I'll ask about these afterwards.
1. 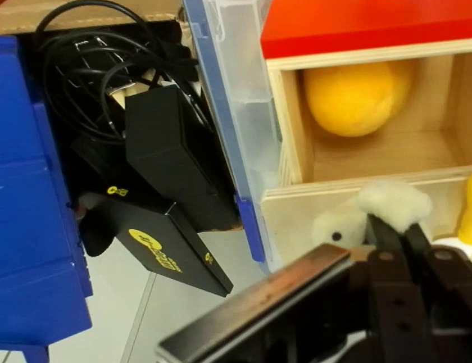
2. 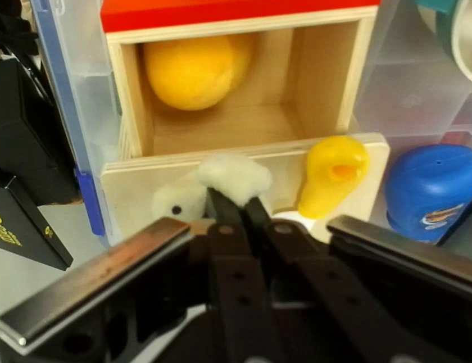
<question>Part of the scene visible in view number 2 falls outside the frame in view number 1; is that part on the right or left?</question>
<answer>right</answer>
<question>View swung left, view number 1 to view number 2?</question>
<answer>no</answer>
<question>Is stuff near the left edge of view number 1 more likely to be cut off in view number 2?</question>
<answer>yes</answer>
